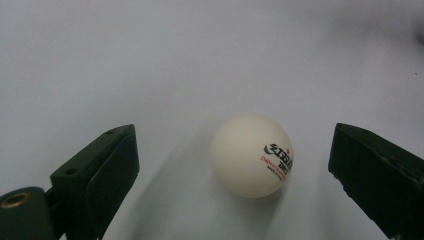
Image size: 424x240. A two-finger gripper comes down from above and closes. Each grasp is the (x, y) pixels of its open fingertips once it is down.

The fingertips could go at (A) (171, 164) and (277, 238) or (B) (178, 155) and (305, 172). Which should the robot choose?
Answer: B

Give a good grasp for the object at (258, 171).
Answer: [[193, 140], [297, 196]]

